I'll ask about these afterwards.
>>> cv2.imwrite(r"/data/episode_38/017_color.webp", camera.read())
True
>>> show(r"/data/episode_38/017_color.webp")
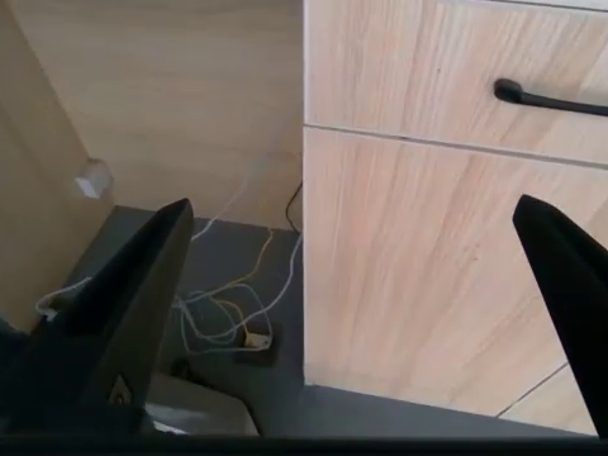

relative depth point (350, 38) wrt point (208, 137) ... -77.9 centimeters
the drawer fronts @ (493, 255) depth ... 51.9 centimeters
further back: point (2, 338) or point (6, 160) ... point (2, 338)
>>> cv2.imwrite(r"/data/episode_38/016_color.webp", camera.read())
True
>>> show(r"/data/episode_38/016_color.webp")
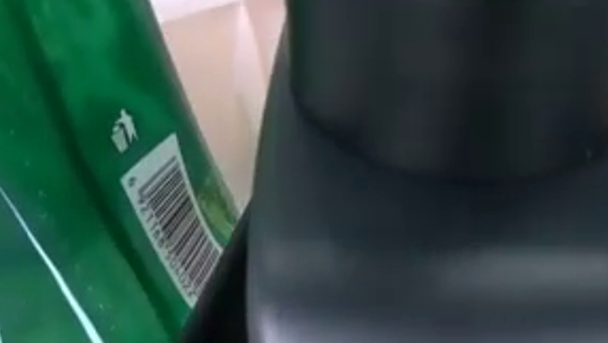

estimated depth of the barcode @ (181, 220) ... 14.3 centimeters
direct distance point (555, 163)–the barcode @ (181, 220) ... 9.5 centimeters
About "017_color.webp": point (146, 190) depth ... 134.1 centimeters
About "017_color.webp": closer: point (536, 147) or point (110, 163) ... point (536, 147)
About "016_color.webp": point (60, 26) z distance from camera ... 10.9 centimeters
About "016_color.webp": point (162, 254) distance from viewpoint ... 14.1 centimeters
